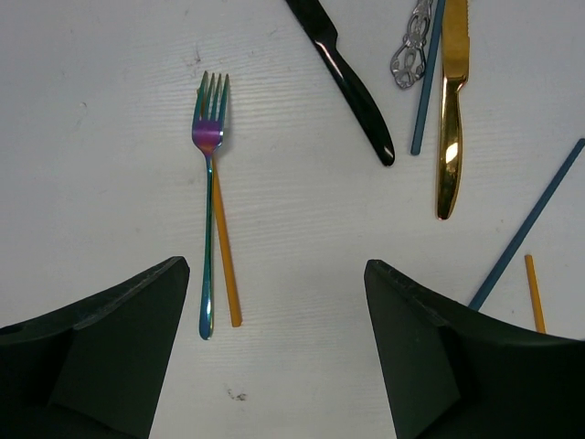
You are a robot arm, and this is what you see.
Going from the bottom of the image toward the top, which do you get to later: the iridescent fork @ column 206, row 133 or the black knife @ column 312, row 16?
the black knife
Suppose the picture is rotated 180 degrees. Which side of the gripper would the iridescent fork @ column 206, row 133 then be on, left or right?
right
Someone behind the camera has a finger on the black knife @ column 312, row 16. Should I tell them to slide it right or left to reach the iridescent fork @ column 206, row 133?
left
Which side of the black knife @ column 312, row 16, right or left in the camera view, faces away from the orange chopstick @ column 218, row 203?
right
